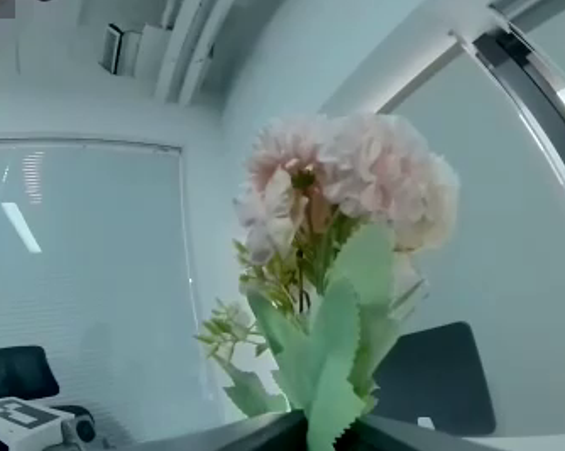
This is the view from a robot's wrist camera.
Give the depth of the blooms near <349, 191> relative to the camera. around 10 centimeters
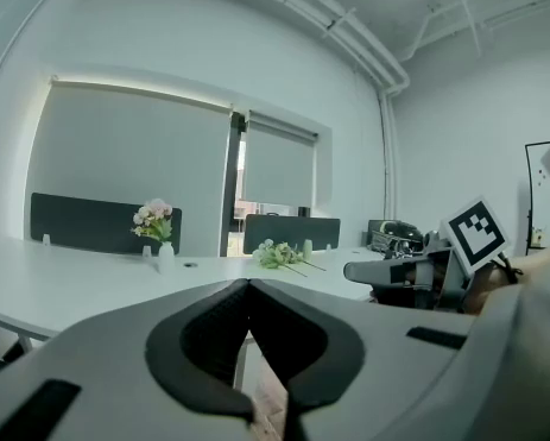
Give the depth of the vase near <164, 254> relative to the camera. around 60 centimeters
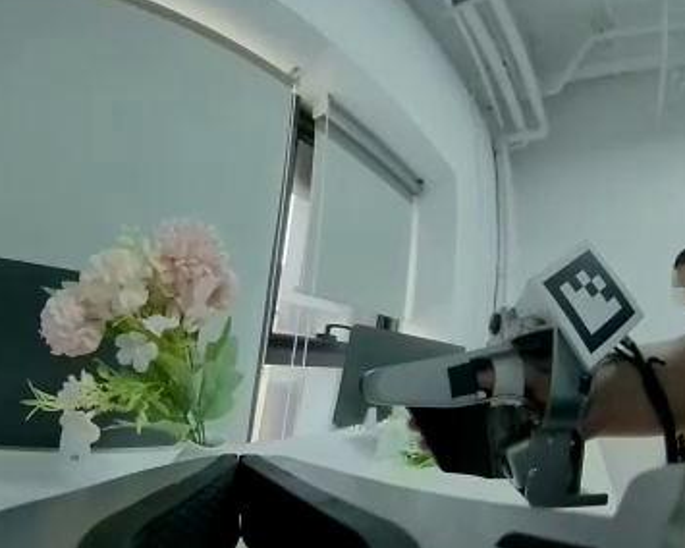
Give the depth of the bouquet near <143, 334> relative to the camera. around 13 centimeters
